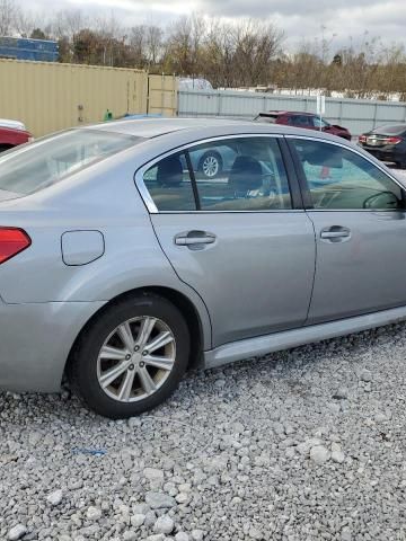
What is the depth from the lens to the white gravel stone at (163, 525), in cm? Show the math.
Edges: (153, 526), (175, 526)
Physical size across the line of sight ≈ 9.0 cm
Size in the image = 175 − 153 = 22 px
Focal length ≈ 600 px
Depth = focal length × physical size ÷ size in the image = 600 × 9.0 ÷ 22 = 245.5 cm
